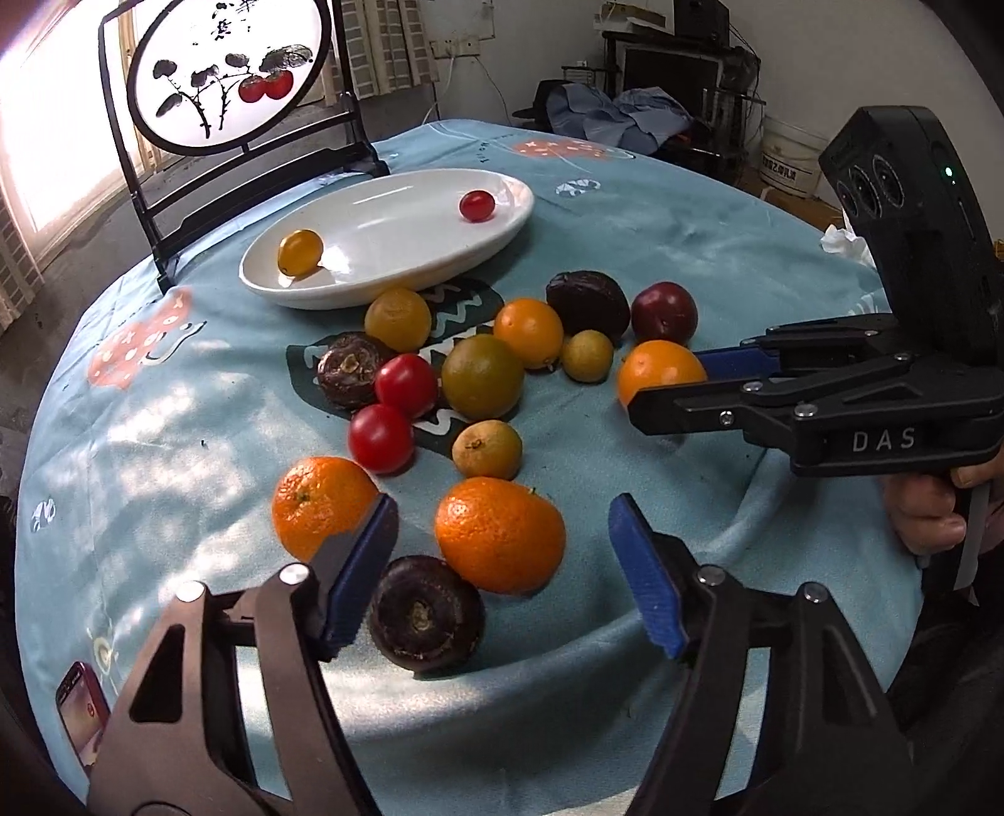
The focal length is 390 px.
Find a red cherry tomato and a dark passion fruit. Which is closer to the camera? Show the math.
Red cherry tomato: pixel (381, 437), depth ≈ 15.8 cm
Dark passion fruit: pixel (427, 616), depth ≈ 11.1 cm
Compare the depths: 11.1 < 15.8
Closer to the camera: dark passion fruit
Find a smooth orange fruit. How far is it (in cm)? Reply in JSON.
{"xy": [500, 533], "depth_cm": 11.2}
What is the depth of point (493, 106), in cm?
113.1
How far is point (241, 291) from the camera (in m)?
0.289
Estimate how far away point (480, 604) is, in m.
0.114
